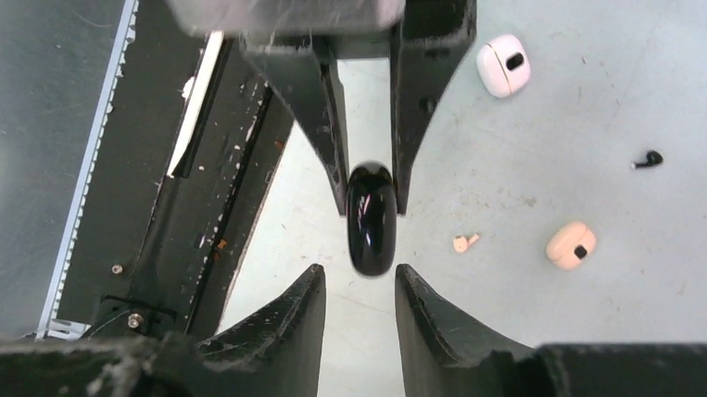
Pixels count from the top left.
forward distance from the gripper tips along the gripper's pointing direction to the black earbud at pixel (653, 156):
25.3 centimetres
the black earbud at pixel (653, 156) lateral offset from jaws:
32.6 centimetres to the right
